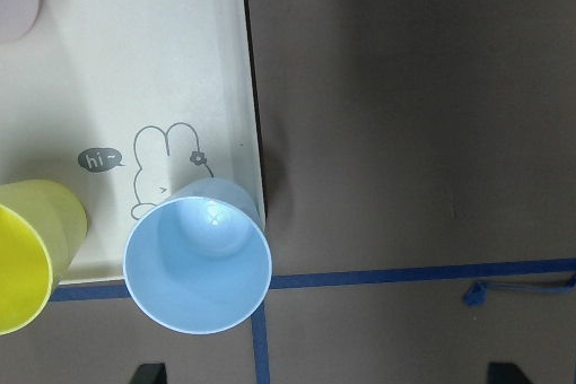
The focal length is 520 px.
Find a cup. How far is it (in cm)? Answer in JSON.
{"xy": [2, 243], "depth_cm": 32.2}
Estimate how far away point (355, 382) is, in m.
0.39
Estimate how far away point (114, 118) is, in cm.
33.4
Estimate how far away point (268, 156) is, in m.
0.34
